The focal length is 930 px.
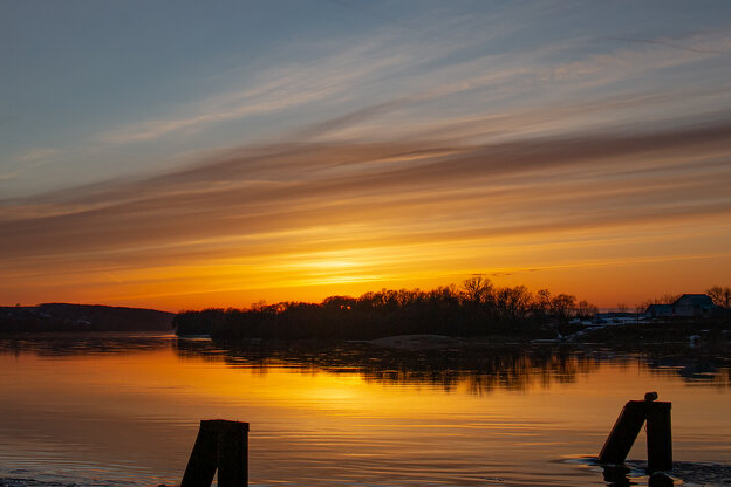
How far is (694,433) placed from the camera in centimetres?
2937

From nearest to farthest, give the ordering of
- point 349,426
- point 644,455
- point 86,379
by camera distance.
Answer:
1. point 644,455
2. point 349,426
3. point 86,379

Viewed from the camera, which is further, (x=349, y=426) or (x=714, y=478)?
(x=349, y=426)

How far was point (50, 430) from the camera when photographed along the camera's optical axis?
30.4 m

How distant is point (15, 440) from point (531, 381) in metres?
36.2

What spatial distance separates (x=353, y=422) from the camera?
34.3 meters

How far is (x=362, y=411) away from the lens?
3850 cm

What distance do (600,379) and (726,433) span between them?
29079mm

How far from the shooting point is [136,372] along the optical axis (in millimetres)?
67815

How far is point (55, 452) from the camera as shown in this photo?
25042mm

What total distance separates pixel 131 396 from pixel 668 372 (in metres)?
35.8

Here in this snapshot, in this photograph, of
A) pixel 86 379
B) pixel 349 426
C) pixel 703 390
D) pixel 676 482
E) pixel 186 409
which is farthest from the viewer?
pixel 86 379

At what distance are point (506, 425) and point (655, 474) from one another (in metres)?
12.5

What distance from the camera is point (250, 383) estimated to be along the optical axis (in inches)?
2243

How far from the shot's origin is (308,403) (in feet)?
140

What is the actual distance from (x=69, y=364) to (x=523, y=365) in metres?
37.9

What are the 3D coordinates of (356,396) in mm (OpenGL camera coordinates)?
(-470, -7599, -46570)

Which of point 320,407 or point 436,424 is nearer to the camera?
point 436,424

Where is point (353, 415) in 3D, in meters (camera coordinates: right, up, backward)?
(-0.51, -6.78, -37.07)

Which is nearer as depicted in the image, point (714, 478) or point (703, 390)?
point (714, 478)

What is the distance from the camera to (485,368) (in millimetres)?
74163

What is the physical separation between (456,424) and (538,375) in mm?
31660

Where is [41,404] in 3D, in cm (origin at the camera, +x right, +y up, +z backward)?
(-1408, -703, -4022)
